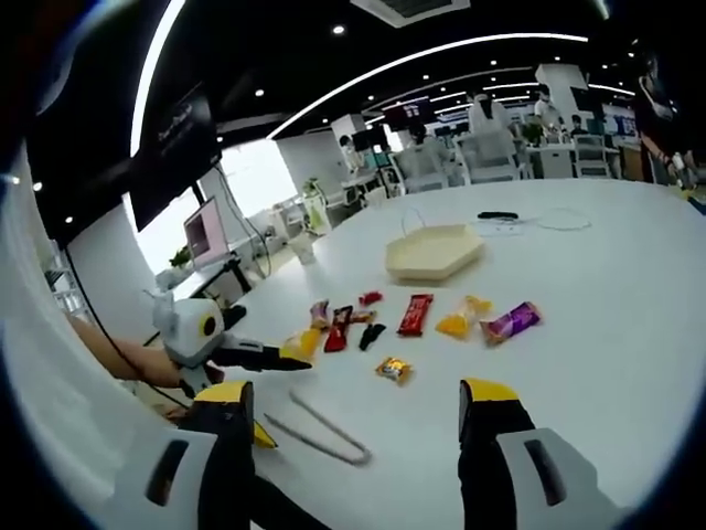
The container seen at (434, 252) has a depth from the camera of 19.0 inches.
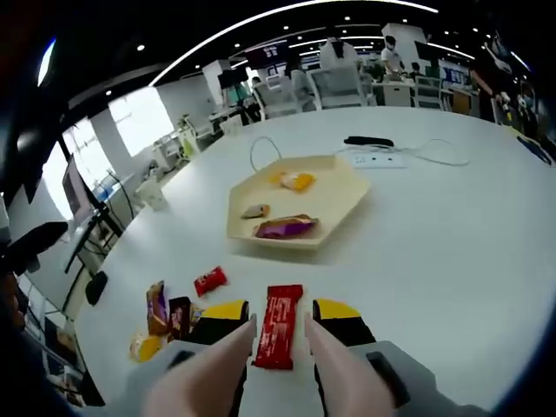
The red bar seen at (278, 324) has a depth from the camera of 5.5 inches.
